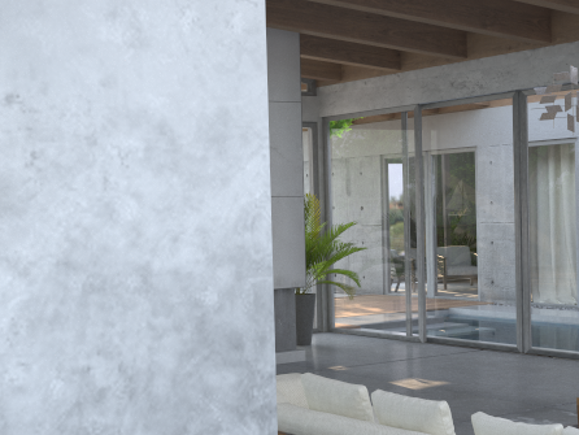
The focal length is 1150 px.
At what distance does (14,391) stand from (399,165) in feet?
39.6

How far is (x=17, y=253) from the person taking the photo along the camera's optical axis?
161 cm

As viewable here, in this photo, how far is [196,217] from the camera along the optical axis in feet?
5.84

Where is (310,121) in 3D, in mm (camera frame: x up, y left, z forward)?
(1208, -266, 14628)

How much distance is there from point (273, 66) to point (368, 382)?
3.44m

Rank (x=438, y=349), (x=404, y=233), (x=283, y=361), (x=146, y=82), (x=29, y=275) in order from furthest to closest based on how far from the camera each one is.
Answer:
(x=404, y=233) → (x=438, y=349) → (x=283, y=361) → (x=146, y=82) → (x=29, y=275)

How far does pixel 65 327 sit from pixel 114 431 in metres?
0.18

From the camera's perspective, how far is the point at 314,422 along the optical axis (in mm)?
5762

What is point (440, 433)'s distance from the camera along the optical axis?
17.4 feet

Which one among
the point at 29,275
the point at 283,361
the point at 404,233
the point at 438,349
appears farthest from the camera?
the point at 404,233

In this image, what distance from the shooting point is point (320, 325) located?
1470 centimetres

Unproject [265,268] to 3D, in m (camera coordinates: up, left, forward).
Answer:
(-0.08, 0.04, 1.85)

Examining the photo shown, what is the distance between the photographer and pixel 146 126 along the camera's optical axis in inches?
68.1

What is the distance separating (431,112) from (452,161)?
658mm

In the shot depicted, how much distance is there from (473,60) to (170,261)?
11006 mm

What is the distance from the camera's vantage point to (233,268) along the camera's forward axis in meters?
1.82

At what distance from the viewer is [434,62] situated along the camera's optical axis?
1290cm

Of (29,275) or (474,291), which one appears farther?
(474,291)

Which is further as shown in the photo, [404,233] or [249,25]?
[404,233]

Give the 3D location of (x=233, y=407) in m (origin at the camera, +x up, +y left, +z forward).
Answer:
(-0.30, 0.09, 1.81)

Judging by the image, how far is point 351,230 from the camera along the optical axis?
14.3 metres

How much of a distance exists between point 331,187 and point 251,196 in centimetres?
1280

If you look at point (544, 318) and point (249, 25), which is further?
point (544, 318)
